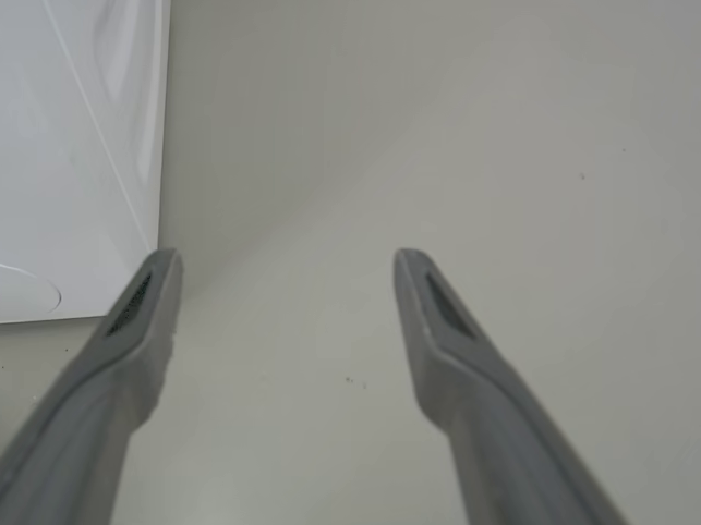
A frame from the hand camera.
Prompt: Say which is more distant from the camera: the spot at 539,500 or the spot at 364,15.
Response: The spot at 364,15.

Prompt: Estimate the distance from the camera to the spot at 229,281.
Response: ~49 centimeters.

Prompt: Guess how far the spot at 669,513 is from the lens.
Response: ~42 centimeters.

Prompt: Tell me the distance between the camera and the spot at 125,387.
Response: ~8 centimeters.

Prompt: How far away from the viewer does the spot at 218,502 sit?
Response: ~40 centimeters.

Prompt: How far does the spot at 154,215 lie from the point of view of this shot?
Response: ~48 centimeters.

Prompt: Now find how far the spot at 218,502 is from the spot at 154,215.
Response: ~25 centimeters.

Prompt: Please estimate how far the spot at 125,387 lies from the spot at 364,15.
Response: ~72 centimeters.

